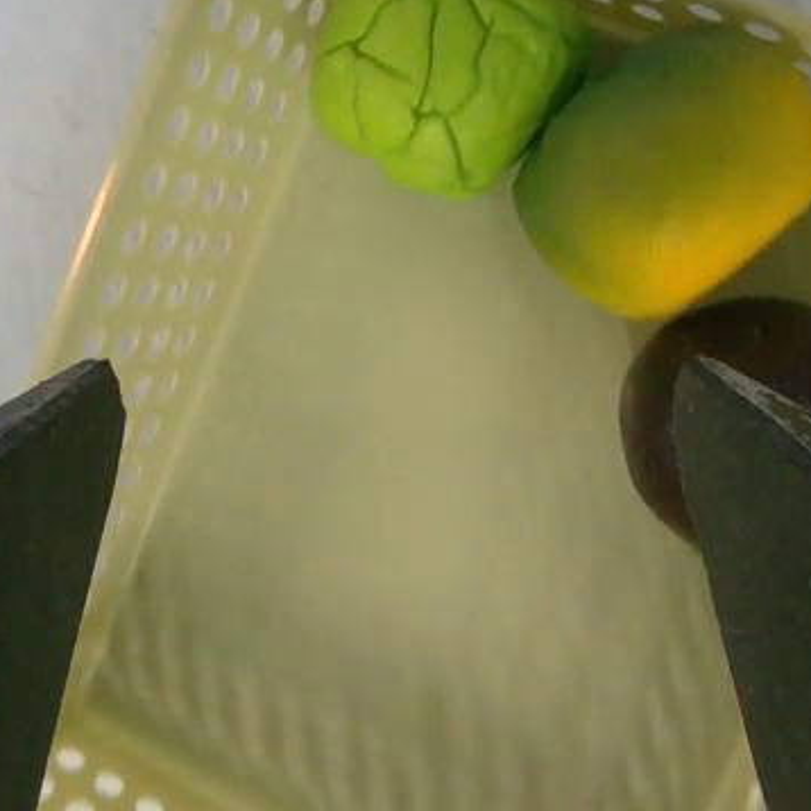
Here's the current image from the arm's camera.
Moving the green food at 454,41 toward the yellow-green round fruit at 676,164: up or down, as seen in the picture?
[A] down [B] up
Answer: A
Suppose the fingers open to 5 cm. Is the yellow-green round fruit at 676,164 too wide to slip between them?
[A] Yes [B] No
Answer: A
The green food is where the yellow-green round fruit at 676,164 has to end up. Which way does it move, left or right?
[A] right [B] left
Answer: B
